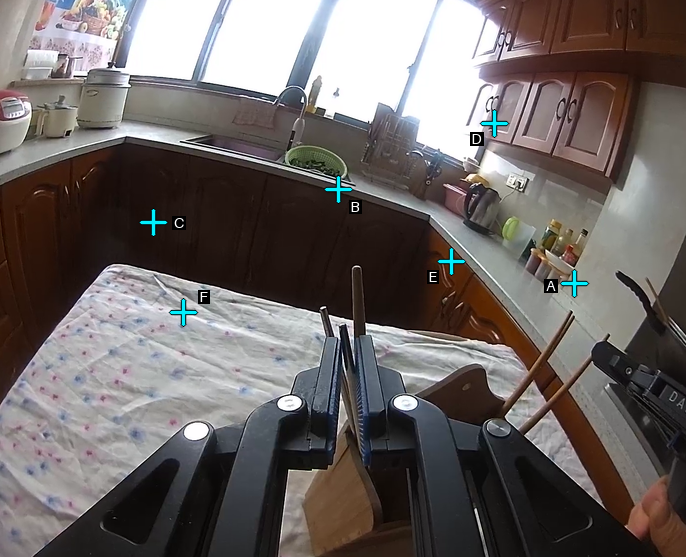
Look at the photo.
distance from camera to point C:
46.8 inches.
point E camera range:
41.2 inches.
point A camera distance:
31.4 inches.
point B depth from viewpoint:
47.2 inches.
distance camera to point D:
51.9 inches.
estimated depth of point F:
14.9 inches.
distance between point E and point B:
20.8 inches.
